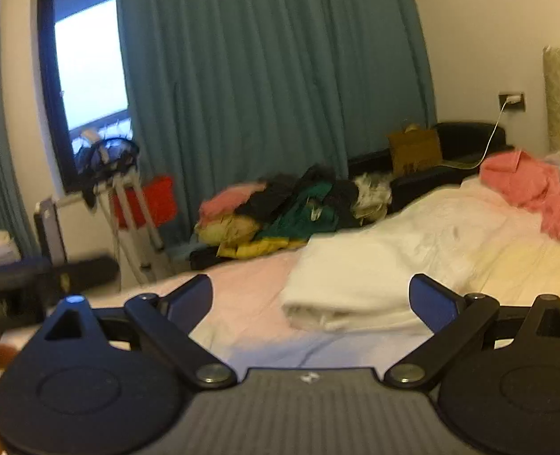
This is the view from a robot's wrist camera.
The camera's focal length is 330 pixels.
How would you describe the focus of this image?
Soft and somewhat blurry.

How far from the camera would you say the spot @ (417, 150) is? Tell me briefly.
About 1.46 metres from the camera.

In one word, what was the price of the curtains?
Unknown.

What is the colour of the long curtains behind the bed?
The curtains are a dark bluish green.

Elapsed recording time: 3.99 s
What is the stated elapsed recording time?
The stated elapsed recording time is 3.99 s.

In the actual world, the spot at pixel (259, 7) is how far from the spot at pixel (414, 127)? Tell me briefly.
That's roughly 1.05 metres.

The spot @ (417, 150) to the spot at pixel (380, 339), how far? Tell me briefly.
My estimate is 1.22 metres.

